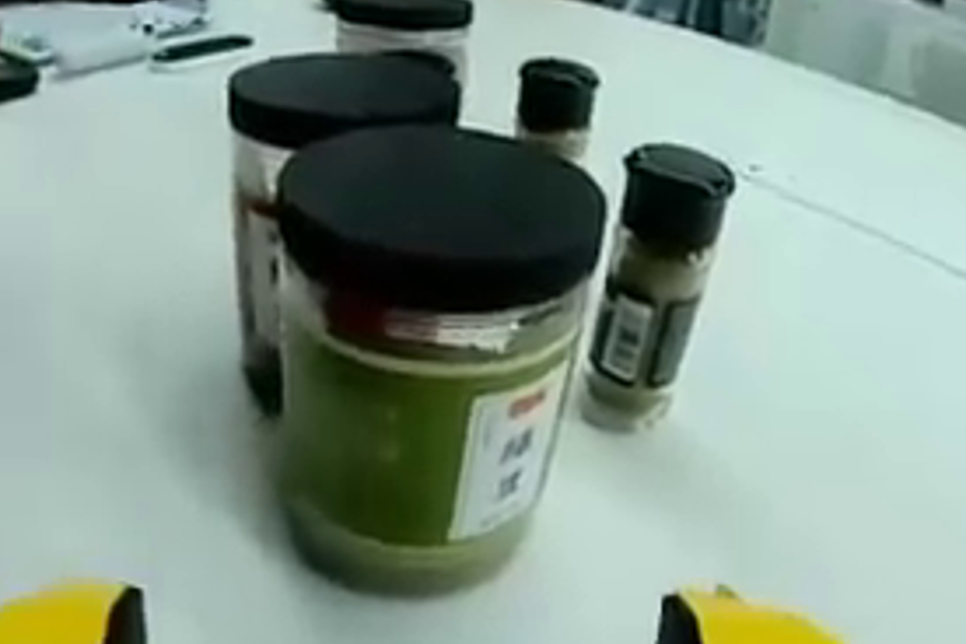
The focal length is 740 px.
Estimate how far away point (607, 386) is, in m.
0.27
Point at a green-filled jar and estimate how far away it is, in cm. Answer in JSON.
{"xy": [439, 246], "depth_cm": 15.5}
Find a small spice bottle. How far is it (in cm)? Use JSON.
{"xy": [673, 187], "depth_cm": 23.4}
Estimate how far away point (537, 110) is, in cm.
35.0
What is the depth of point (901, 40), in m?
0.93
